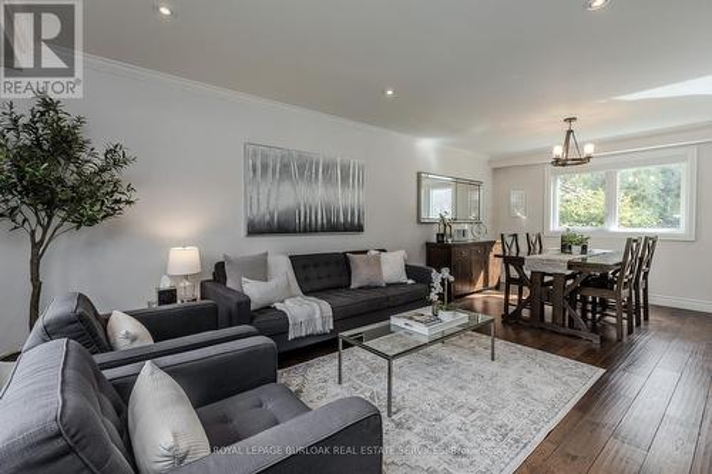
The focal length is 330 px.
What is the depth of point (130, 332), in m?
1.754
